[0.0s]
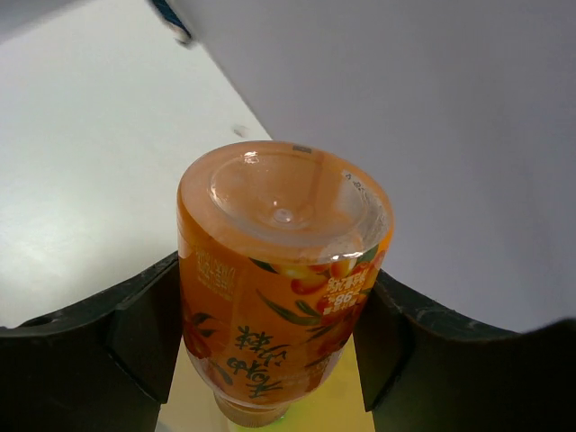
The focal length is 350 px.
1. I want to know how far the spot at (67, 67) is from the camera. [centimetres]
42.9 centimetres
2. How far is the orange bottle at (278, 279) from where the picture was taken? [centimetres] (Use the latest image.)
8.0 centimetres
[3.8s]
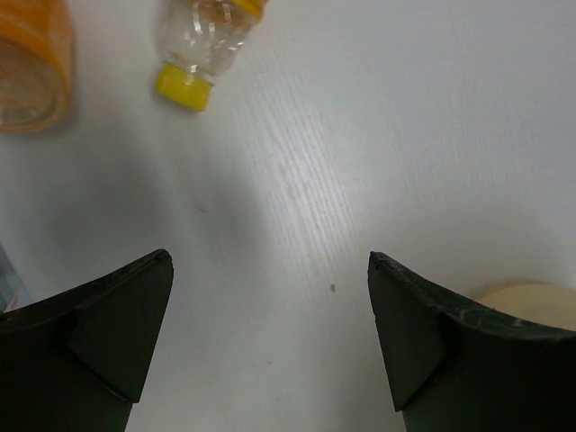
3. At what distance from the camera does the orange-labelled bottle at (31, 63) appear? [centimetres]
16.1 centimetres
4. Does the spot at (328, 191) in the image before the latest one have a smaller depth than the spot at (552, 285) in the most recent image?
Yes
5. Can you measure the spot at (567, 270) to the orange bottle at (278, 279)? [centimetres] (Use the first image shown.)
70.6 centimetres
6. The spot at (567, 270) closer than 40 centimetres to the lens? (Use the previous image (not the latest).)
No
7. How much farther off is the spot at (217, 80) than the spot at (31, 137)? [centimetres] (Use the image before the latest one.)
19.7 centimetres
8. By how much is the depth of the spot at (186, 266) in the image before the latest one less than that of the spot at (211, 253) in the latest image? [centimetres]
16.4 centimetres
